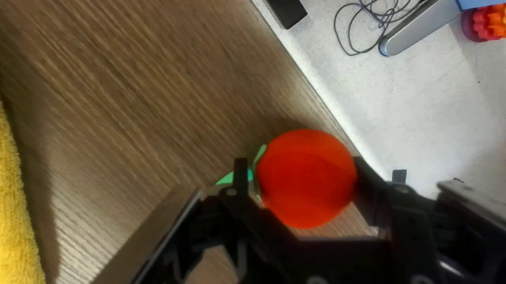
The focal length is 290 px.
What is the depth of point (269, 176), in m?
0.142
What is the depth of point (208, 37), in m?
0.153
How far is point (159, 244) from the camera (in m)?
0.085
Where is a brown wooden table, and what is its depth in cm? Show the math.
Pixel: (157, 98)
Opposite edges: (20, 151), (305, 81)
Apparent span = √((305 - 20)² + (151 - 81)²) = 293 px
True span ≈ 16.3 cm
Distance from the camera = focal length × true span / apparent span = 290 × 16.3 / 293 = 16.1 cm
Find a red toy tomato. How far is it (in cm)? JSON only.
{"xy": [306, 179], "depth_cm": 13.7}
